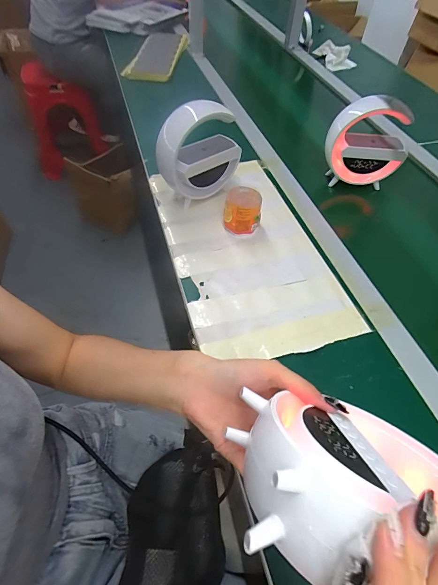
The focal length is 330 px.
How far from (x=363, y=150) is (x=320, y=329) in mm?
376

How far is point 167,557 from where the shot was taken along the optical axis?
41.6 centimetres

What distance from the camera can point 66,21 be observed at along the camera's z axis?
1.515 meters

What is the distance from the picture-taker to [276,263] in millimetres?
539

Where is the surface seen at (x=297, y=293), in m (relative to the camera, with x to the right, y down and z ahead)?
(0.118, 0.002, 0.503)

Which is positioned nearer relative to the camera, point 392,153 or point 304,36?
point 392,153

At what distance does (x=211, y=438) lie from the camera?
0.280 metres

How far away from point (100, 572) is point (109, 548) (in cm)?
2.5

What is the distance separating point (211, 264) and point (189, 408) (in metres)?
0.288

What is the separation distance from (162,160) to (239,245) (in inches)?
7.56

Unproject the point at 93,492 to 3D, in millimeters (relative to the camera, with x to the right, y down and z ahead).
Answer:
(-156, 249, 416)

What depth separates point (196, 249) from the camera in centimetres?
56.0

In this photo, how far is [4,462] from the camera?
0.827ft

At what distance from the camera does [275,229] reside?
59.2 cm

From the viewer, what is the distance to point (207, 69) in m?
1.002

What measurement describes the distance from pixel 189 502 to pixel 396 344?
35.3cm

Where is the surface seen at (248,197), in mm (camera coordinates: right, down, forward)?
(49, -157, 553)

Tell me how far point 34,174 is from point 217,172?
169.5cm

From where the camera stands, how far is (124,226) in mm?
1574

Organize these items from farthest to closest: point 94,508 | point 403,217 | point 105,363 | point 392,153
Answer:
point 403,217 > point 392,153 > point 94,508 > point 105,363

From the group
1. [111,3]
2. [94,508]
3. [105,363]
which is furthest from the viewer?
[111,3]

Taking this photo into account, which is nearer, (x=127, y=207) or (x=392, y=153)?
(x=392, y=153)

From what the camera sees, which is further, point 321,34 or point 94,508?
point 321,34
